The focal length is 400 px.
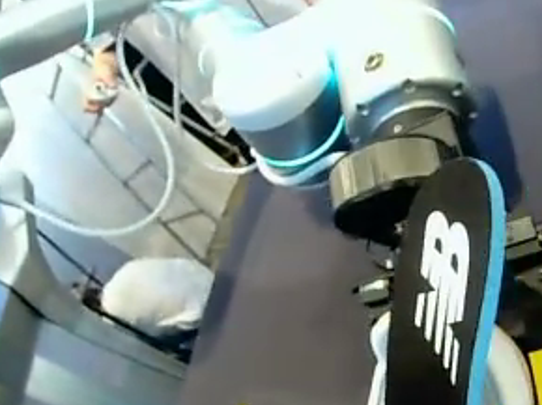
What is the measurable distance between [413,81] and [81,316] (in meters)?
0.791

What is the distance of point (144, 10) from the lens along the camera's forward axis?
53.4 cm

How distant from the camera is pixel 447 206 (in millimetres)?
130

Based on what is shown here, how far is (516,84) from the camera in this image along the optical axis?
35.0 centimetres

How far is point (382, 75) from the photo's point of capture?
0.237m

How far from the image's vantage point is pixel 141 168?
221.3 cm

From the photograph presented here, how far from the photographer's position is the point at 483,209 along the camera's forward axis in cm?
11.0

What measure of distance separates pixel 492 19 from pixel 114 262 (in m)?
2.203

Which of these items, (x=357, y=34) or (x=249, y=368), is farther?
(x=249, y=368)

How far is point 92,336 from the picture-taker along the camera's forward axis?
0.746 metres

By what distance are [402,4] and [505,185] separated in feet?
0.570

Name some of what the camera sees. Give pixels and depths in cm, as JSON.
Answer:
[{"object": "black insole", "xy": [440, 353], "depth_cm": 11.9}]

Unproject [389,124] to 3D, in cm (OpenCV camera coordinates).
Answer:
(7.1, -5.1, 23.6)

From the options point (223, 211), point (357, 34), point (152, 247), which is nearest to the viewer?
point (357, 34)

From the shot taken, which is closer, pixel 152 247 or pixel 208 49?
pixel 208 49

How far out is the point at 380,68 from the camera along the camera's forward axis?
239mm

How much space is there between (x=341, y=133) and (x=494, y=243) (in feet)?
0.914

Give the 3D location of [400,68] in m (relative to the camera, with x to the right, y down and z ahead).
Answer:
(0.076, -0.088, 0.231)
